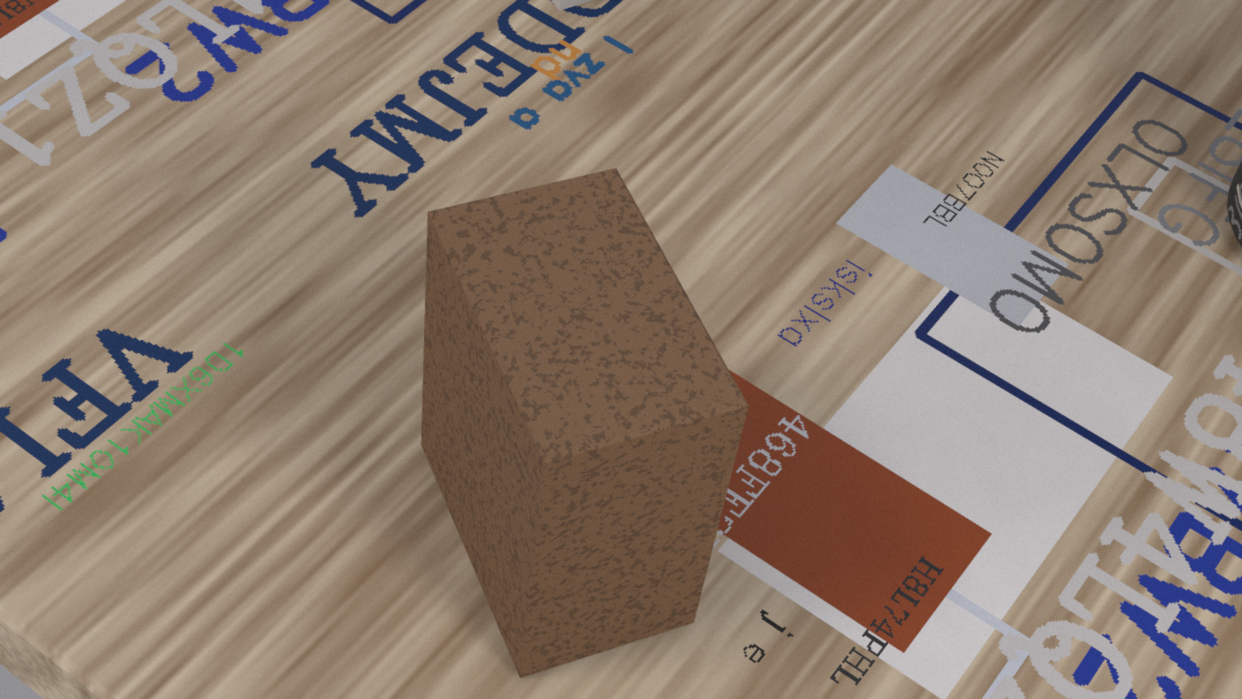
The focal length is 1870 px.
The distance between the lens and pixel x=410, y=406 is 45 cm.
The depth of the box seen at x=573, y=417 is 35 cm.
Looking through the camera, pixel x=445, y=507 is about 43 cm away.
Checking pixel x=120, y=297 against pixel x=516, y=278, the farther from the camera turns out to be pixel x=120, y=297.
